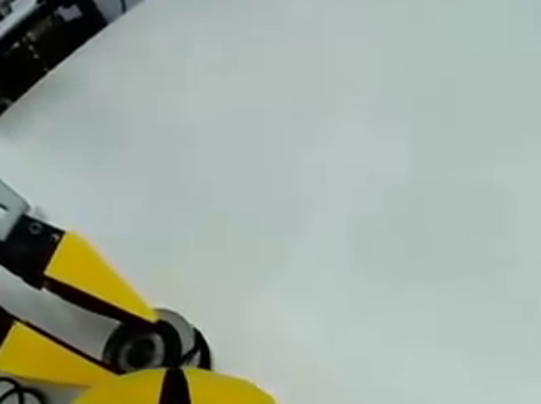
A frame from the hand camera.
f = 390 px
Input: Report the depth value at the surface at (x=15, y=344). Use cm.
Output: 10.7
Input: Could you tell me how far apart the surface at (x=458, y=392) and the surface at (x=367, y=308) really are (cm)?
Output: 5.0
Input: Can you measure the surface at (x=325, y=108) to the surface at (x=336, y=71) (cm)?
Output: 4.2
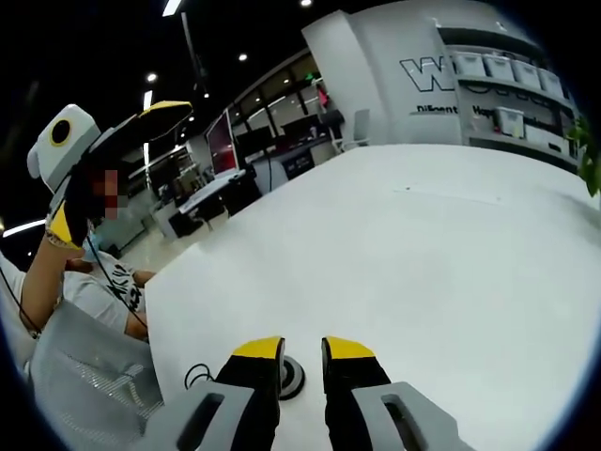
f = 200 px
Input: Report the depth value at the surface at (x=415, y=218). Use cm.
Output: 30.3
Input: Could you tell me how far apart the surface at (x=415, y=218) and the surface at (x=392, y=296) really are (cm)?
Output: 17.2
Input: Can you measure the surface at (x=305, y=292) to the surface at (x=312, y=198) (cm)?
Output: 33.3
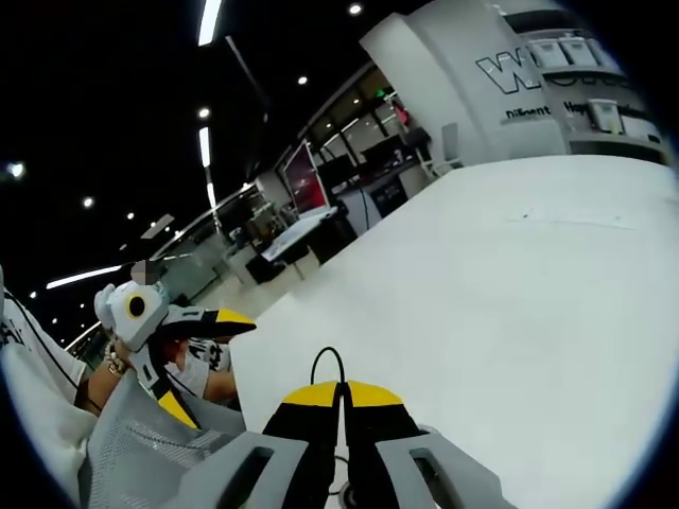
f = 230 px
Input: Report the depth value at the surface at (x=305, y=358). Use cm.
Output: 32.8
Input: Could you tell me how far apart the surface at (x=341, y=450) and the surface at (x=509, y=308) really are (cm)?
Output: 24.2
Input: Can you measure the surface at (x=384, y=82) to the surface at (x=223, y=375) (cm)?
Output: 372.2
